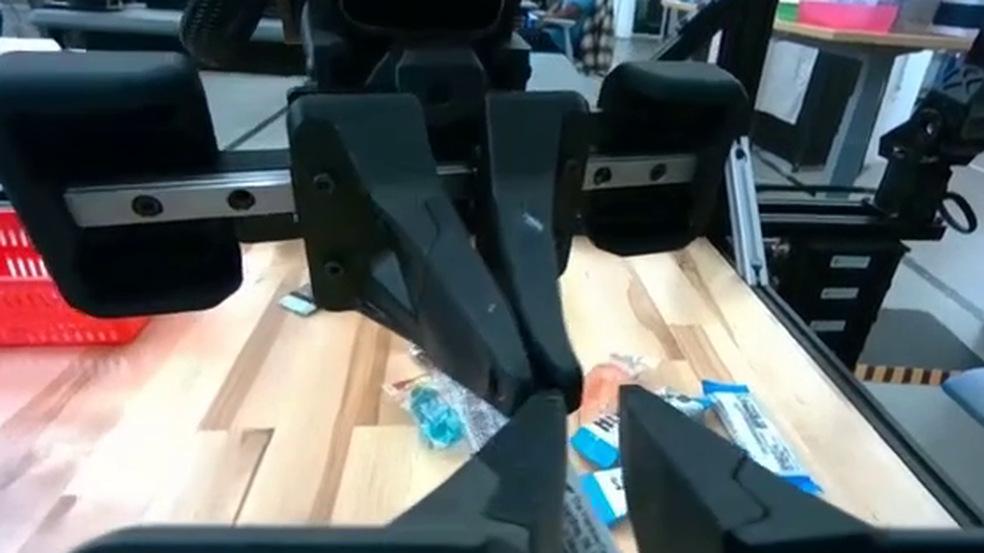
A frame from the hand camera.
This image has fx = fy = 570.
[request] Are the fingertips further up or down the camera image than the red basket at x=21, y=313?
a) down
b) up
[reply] a
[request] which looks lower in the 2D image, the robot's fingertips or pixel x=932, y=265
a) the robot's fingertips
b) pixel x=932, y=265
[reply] a
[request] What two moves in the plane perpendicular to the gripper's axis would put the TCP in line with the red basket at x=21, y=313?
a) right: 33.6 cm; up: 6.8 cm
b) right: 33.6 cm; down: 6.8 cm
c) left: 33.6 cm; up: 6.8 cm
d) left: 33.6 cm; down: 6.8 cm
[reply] d
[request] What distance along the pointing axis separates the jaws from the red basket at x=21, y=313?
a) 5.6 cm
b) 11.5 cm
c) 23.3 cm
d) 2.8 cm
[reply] c
